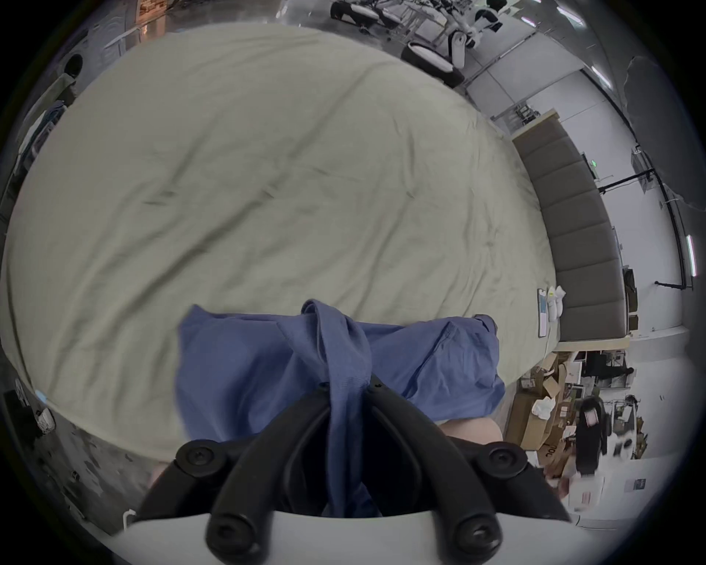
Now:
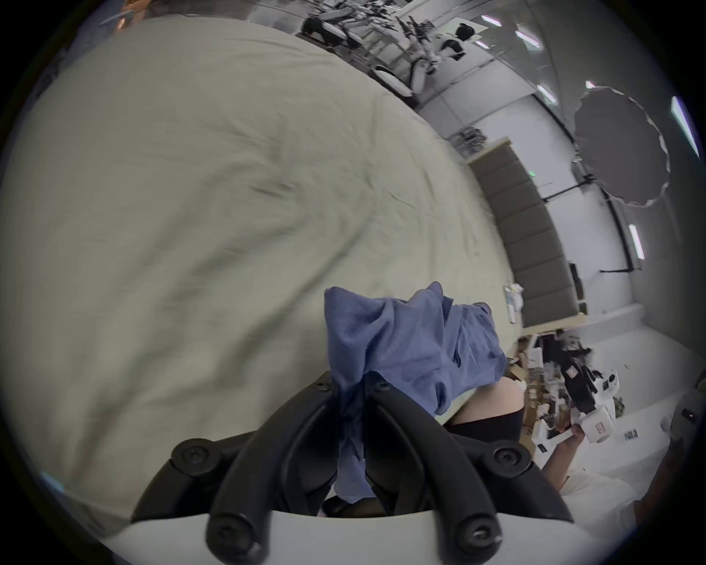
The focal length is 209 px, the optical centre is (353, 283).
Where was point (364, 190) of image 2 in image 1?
[263, 164]
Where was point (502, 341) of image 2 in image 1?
[514, 363]
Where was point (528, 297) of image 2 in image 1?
[569, 305]
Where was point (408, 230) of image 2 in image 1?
[326, 205]
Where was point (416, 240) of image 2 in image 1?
[339, 218]
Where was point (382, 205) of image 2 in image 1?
[286, 177]
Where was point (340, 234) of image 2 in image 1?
[203, 221]
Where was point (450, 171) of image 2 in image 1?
[471, 140]
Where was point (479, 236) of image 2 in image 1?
[503, 220]
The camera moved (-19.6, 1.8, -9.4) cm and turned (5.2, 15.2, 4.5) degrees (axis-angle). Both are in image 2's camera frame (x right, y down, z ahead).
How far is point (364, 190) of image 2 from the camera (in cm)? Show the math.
Match in image 1: (263, 164)
Lens distortion: too large to triangulate
Estimated depth ≈ 28.8 cm
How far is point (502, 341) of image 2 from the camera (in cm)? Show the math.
Match in image 1: (514, 363)
Lens distortion: too large to triangulate
Estimated depth ≈ 56.6 cm
